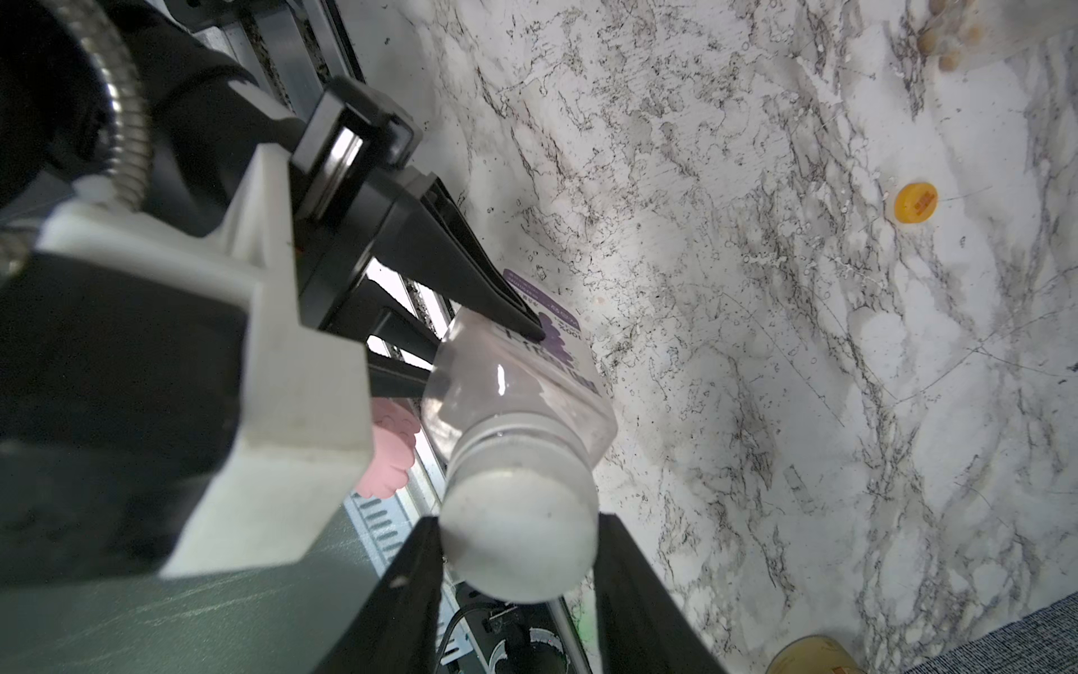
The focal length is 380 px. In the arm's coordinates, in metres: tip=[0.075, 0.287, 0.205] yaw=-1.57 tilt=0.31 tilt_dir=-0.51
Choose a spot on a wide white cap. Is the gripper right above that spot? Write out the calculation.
Wide white cap: pixel (519, 524)
Where the gripper would land: (527, 542)
Offset right in the image: about -0.003 m
Offset up in the image: about 0.011 m
Image right, in the arm's axes = (cos(yaw), sin(yaw)) = (cos(-1.57), sin(-1.57)) = (0.001, -1.000)
Image up, in the arm's axes = (-sin(yaw), cos(yaw)) = (1.000, 0.001)
Move = offset right * image right + offset up * image up = -0.003 * (0.001, -1.000) + 0.011 * (1.000, 0.001) = (0.011, 0.003) m
New position = tip + move = (0.075, 0.287) + (0.011, 0.003) = (0.086, 0.290) m
Distance to move = sqrt(0.011^2 + 0.003^2) = 0.011 m
Lined up (within 0.02 m)? 0.011 < 0.02, so yes
